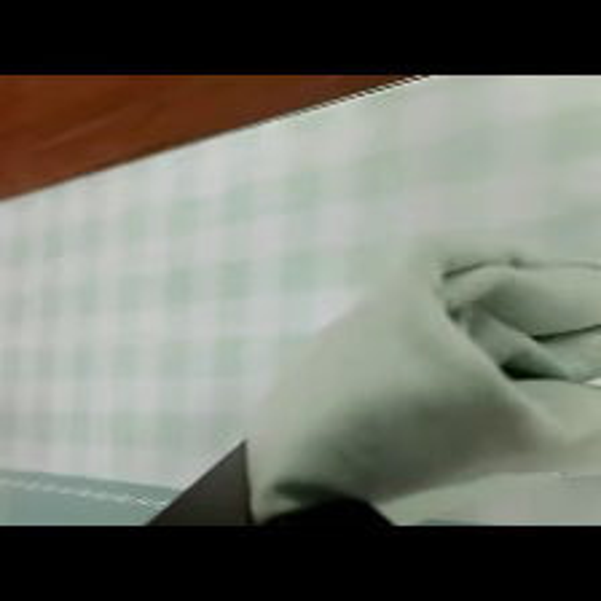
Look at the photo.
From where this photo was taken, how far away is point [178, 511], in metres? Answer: 0.138 m or so.
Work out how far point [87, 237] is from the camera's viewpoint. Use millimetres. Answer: 791 mm from the camera.
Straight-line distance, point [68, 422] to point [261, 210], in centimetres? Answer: Somewhere around 37.8 cm.
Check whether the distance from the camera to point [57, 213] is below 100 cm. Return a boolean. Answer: True
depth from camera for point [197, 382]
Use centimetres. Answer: It's about 66.1 cm away.
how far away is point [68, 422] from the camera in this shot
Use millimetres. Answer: Its depth is about 786 mm.
